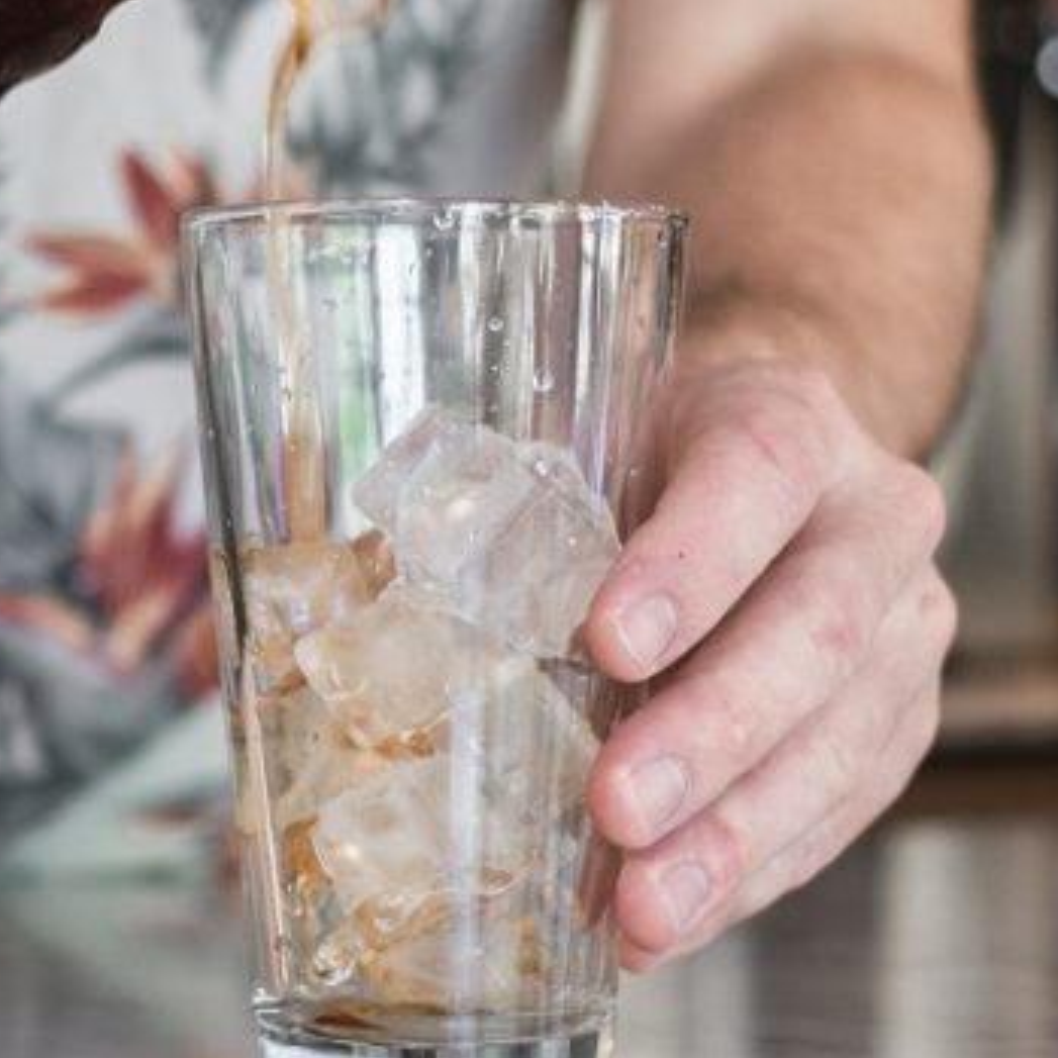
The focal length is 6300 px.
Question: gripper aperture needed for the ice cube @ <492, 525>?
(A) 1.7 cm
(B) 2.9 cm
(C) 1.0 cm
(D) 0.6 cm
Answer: (B)

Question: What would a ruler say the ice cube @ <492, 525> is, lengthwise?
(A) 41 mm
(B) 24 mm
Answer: (A)

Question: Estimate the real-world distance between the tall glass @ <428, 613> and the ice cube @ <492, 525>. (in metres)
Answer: 0.018 m

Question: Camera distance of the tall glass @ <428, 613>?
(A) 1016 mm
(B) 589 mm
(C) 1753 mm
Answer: (A)

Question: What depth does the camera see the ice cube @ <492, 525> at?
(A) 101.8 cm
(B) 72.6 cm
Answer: (A)

